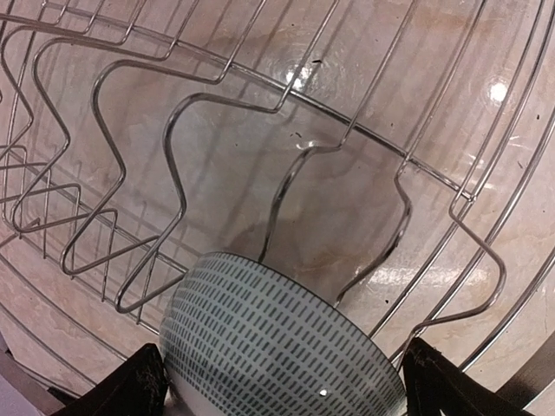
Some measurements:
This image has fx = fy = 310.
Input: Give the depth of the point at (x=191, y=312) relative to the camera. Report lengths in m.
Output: approximately 0.09 m
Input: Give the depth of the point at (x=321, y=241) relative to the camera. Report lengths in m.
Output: approximately 0.17 m
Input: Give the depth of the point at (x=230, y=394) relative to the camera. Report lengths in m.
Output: approximately 0.07 m
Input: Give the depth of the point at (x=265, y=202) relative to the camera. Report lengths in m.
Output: approximately 0.17 m
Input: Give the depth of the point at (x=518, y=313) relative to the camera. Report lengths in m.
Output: approximately 0.17 m
